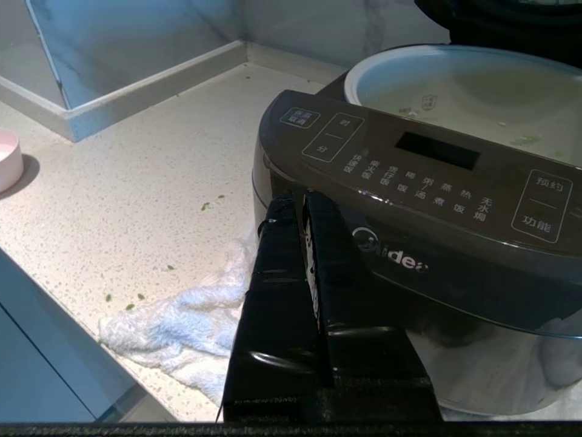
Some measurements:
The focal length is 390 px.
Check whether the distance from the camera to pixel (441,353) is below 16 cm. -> No
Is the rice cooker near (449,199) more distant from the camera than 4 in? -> Yes
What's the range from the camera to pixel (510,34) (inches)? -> 15.8 in, roughly.
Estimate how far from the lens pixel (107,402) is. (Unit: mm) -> Its depth is about 982 mm.
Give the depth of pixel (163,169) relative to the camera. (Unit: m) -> About 0.537 m.
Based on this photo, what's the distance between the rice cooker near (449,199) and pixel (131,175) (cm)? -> Looks like 44.9 cm.
